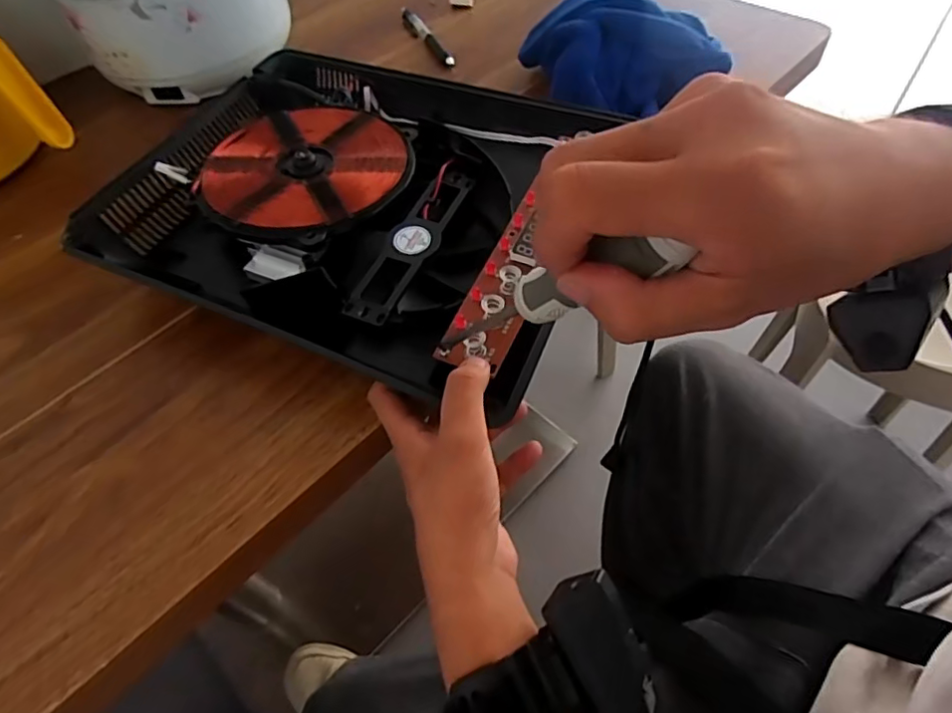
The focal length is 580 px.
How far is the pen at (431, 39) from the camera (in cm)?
64.0
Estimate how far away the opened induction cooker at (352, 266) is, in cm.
43.2
